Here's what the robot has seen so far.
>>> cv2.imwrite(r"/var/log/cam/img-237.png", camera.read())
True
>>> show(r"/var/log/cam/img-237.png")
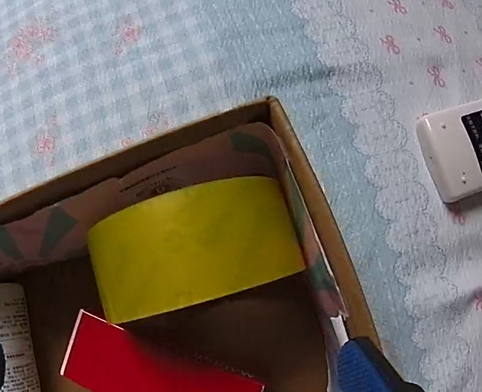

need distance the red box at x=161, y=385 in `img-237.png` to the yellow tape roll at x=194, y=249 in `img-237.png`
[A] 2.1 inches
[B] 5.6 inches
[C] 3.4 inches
C

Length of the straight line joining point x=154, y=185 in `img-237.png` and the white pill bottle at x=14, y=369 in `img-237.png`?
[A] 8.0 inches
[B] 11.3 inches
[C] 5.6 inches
C

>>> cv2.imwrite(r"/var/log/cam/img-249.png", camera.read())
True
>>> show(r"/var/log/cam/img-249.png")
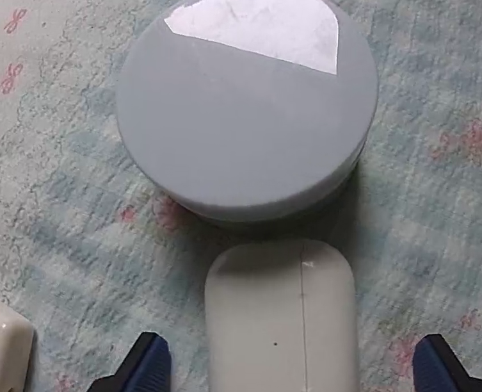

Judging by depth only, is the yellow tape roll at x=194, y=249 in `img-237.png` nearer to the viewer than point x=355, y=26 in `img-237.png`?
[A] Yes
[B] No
A

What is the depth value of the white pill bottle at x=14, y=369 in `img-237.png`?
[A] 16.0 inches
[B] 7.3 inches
B

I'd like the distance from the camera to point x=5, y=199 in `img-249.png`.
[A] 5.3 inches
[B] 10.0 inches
A

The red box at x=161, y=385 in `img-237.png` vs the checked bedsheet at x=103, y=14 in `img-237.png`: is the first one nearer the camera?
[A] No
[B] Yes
B

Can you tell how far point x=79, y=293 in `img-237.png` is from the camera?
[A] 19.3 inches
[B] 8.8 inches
B

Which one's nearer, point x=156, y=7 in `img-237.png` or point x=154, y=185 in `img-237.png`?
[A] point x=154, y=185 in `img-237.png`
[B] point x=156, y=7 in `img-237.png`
A

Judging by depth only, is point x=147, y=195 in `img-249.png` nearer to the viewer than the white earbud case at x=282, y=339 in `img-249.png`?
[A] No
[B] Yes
A

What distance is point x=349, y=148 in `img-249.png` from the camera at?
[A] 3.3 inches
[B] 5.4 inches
A

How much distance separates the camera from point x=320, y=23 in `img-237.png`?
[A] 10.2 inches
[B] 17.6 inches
A

